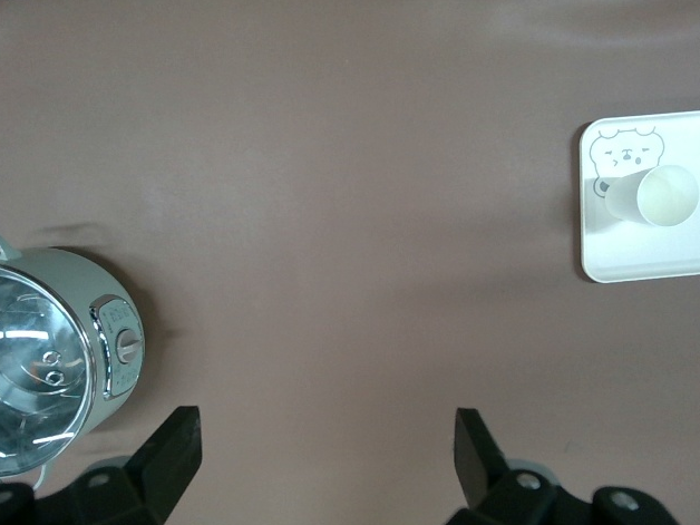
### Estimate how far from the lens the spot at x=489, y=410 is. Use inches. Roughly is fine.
Depth: 24 in.

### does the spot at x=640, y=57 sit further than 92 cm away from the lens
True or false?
False.

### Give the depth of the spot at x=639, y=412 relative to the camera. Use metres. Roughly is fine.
0.62 m.

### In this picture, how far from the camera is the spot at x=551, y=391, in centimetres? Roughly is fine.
The depth is 62 cm.

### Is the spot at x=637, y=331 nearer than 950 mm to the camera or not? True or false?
True.

